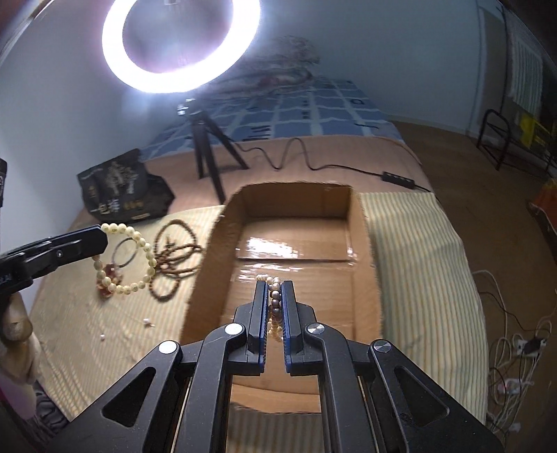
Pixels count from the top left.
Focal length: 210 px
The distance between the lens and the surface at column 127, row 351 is 21.7 cm.
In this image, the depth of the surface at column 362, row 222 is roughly 23.4 cm.
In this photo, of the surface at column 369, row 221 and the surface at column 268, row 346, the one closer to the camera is the surface at column 268, row 346.
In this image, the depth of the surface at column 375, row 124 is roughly 57.0 cm.
